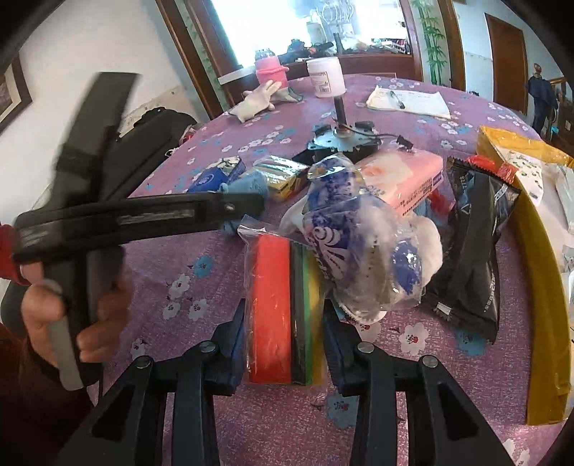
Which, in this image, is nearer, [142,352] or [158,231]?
[158,231]

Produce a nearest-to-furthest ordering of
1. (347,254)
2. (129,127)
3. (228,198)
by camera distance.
(347,254) → (228,198) → (129,127)

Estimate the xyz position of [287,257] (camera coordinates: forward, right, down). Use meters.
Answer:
(0.120, 0.002, 0.005)

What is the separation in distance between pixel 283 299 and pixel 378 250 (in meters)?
0.052

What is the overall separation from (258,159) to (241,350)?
277mm

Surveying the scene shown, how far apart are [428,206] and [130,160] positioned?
140.9 centimetres

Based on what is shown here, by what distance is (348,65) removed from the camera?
0.822m

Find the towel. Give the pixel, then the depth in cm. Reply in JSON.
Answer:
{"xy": [251, 186], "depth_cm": 17.4}

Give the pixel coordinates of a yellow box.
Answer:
[538, 287]

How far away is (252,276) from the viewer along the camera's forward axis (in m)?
0.114

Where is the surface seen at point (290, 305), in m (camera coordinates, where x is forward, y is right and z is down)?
(0.107, 0.004, 0.028)

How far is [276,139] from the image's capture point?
337 millimetres

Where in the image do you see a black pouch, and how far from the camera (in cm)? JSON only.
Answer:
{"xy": [470, 251], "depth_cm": 9.2}

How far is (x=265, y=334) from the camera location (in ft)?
0.317

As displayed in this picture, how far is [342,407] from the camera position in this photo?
9.2cm

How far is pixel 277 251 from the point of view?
0.121m

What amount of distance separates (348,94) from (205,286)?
534 mm

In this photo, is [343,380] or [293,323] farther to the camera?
[293,323]

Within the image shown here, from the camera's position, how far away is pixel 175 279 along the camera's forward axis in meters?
0.190

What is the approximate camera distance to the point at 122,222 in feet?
0.256

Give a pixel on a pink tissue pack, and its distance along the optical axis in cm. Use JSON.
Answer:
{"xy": [402, 179], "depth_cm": 11.5}
